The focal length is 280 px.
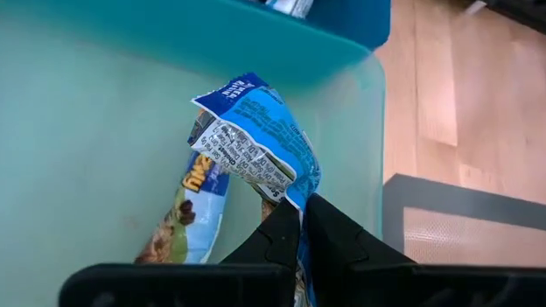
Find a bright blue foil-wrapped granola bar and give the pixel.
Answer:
[257,140]

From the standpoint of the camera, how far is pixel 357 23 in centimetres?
22.7

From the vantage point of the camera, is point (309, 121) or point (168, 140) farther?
point (309, 121)

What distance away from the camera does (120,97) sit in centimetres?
18.8

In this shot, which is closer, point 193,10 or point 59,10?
point 193,10

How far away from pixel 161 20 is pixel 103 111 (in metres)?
0.069

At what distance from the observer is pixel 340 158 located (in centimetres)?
22.6

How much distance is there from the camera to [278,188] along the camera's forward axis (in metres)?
0.100

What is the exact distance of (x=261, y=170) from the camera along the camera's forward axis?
0.319ft

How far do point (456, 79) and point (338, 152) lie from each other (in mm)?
168

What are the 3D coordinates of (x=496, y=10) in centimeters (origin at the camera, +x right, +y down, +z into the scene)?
(26.7, -17.1, 33.6)

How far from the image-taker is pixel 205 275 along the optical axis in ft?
0.115

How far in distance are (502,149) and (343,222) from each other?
0.958ft

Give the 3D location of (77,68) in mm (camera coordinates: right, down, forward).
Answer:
(-128, -56, 185)

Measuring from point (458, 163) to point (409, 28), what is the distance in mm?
145

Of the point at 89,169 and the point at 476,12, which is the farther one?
the point at 476,12

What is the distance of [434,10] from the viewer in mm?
310

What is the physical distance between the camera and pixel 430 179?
24.5cm
